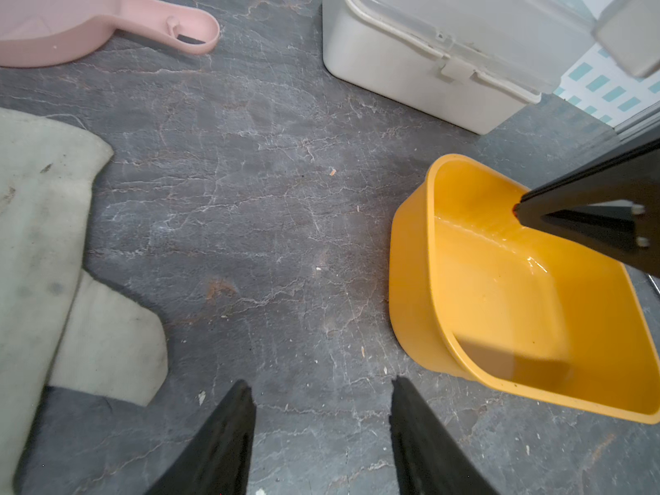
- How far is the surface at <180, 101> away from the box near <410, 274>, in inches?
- 8.5 inches
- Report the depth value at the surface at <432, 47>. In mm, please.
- 266 millimetres
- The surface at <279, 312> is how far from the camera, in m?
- 0.191 metres
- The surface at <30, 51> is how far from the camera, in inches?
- 6.4 inches
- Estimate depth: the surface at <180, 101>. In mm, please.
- 211 millimetres
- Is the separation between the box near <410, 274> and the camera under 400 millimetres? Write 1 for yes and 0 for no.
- 1
